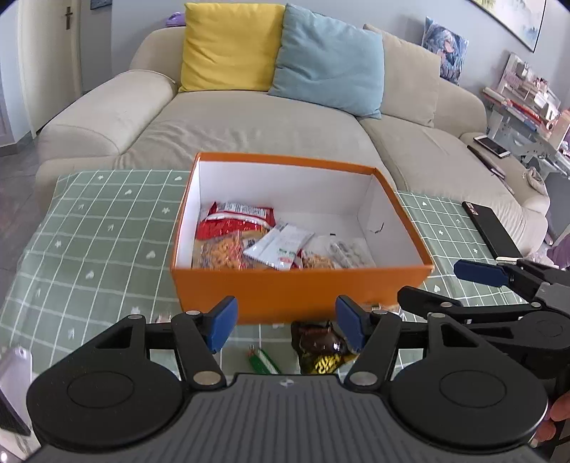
What distance separates the spot at [416, 201] from the camera, in inches?
=> approx. 23.5 in
Camera-to-orange box at [299, 294] range, in inches?
=> approx. 10.8 in
Okay, the spot at [132, 289] versus the green checked table at [100, 228]: which one's closer to the camera?
=> the spot at [132, 289]
Tell me the distance between the camera and the dark snack packet at [321, 344]. Answer in inches.
=> approx. 11.4 in
Is the separation between the spot at [305, 250] and the camera under 20 in? Return a boolean.
=> true
Tell me which of the spot at [464, 91] and the spot at [321, 45] sits nearer to the lens.
=> the spot at [321, 45]
